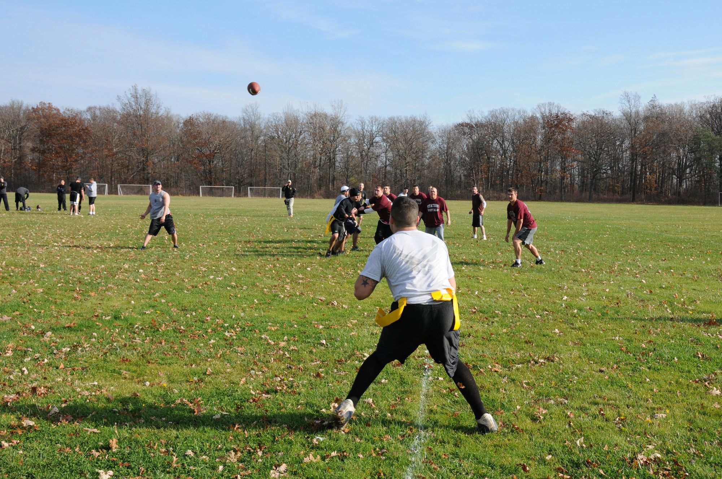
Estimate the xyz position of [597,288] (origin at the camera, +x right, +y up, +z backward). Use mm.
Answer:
(4965, -1036, -10047)

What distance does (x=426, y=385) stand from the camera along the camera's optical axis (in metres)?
5.11

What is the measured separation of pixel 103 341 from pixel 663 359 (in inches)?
282

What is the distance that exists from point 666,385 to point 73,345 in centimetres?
705

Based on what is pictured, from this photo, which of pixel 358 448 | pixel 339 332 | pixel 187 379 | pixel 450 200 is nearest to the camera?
pixel 358 448

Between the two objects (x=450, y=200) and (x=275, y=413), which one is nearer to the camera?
(x=275, y=413)

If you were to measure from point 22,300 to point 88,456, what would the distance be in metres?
5.89

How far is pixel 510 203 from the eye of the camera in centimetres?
1277

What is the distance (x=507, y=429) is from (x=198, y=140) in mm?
76219

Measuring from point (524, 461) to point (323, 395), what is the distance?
2.01 metres

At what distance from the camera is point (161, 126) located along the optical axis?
73.0m

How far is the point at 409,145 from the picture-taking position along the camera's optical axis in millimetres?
75625

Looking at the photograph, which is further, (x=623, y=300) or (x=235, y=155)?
(x=235, y=155)

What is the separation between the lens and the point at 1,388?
15.6ft

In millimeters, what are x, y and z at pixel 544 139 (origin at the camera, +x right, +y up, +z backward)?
(27927, 15326, -72875)

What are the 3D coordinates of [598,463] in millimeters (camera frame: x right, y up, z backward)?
(1817, -1715, -3660)

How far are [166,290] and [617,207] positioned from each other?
4995 centimetres

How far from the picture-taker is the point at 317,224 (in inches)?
915

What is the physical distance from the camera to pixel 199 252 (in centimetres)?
1406

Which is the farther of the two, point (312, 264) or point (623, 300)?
point (312, 264)

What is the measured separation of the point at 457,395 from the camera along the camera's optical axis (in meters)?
4.89

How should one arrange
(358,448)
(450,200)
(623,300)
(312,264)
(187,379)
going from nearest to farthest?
(358,448) → (187,379) → (623,300) → (312,264) → (450,200)

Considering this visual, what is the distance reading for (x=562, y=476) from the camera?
3.50 m
